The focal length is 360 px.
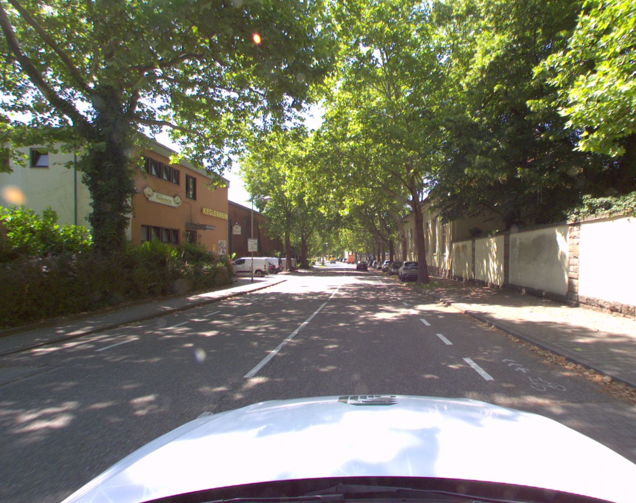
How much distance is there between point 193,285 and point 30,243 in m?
5.63

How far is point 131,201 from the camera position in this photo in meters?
12.8

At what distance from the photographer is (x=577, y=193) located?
11.4m

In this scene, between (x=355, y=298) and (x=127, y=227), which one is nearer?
(x=127, y=227)

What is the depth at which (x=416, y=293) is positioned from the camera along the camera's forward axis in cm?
1624

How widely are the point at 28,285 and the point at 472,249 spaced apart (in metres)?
20.3

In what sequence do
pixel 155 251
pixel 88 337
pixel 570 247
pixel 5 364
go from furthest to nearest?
pixel 155 251, pixel 570 247, pixel 88 337, pixel 5 364

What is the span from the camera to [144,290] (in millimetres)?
13072

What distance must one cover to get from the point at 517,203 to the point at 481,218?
550 inches

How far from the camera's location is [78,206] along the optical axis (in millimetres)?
18228

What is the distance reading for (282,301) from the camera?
14.2 metres

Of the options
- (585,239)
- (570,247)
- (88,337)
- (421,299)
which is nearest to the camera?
(88,337)

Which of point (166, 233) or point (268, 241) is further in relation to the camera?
point (268, 241)

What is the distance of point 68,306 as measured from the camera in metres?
9.94

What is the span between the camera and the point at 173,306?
482 inches

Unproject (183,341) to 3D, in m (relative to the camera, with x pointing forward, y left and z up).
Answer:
(7.34, 2.58, -1.74)

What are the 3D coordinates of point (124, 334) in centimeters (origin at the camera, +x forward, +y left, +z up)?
(818, 406, -177)

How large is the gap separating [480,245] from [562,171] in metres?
8.10

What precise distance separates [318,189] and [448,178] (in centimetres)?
874

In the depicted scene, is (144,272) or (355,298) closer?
(144,272)

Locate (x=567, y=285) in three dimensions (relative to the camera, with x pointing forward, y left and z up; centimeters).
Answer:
(1045, -804, -107)

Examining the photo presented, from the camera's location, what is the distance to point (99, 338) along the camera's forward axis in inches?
312

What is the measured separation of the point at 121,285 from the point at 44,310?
2668 mm
